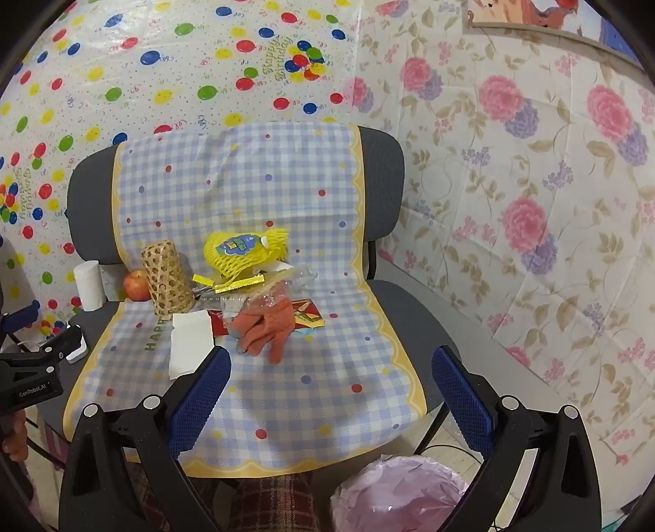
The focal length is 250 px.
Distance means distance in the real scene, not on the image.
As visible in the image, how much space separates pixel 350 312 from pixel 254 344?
19.8 cm

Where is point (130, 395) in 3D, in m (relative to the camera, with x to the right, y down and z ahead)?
(-0.297, 0.173, 0.256)

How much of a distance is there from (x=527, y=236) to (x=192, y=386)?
558 mm

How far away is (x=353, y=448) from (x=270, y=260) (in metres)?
0.318

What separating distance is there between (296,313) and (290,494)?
332 mm

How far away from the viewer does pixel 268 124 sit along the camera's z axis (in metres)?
0.458

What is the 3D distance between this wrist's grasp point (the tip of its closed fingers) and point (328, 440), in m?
0.230

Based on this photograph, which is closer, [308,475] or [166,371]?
[166,371]

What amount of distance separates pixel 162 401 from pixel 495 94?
64.4 centimetres

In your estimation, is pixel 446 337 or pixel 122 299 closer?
pixel 446 337

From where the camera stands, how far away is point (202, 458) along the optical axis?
23.6 cm

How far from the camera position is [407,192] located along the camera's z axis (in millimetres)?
641

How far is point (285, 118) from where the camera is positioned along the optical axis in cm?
62.5

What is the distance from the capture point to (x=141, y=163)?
377mm

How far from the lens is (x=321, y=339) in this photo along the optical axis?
41.2cm

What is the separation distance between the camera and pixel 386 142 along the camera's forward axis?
51.2 centimetres

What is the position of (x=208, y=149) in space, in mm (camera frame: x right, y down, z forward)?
(-243, -257, 411)

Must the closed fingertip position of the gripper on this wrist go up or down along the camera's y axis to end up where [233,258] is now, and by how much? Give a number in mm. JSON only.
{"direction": "up", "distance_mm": 67}

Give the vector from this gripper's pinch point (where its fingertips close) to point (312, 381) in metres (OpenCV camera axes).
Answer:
(-0.027, 0.109, 0.208)

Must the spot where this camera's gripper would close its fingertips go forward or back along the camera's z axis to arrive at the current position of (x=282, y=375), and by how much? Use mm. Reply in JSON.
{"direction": "forward", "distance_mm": 209}

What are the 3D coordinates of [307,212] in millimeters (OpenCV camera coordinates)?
(-49, -141, 520)

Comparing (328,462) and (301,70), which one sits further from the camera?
(301,70)

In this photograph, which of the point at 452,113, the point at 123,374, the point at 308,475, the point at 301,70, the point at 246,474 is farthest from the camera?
the point at 301,70

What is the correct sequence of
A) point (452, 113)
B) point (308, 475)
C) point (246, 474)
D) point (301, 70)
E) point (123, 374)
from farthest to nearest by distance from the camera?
point (301, 70) > point (452, 113) > point (308, 475) > point (123, 374) > point (246, 474)

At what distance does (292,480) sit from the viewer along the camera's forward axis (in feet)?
1.093

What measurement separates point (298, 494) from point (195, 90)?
2.999 ft

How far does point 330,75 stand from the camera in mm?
603
